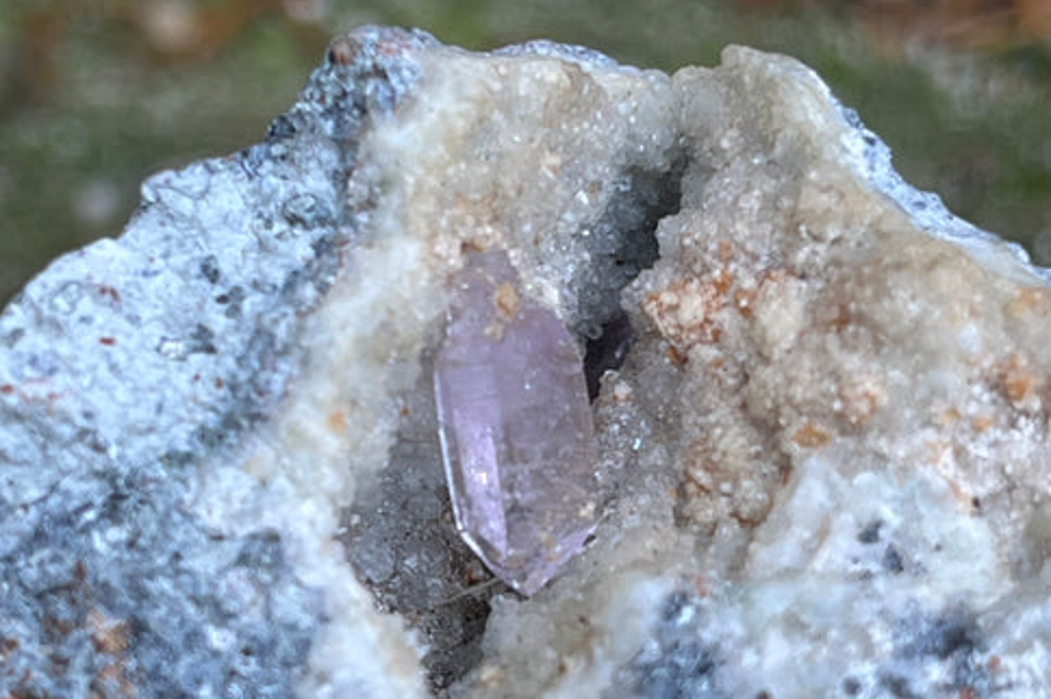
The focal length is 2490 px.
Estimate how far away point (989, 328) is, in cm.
13.9
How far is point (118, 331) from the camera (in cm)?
13.8
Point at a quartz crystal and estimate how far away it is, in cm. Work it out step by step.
Pixel: (513, 426)
Edge pixels: (487, 252), (539, 587)
Size in the image = sqrt((539 - 487)^2 + (587 - 252)^2) = 339 px
Real size ≈ 1.9 cm
Distance = focal length * real size / size in the image = 2490 * 1.9 / 339 = 14.0 cm
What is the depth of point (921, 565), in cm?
13.5
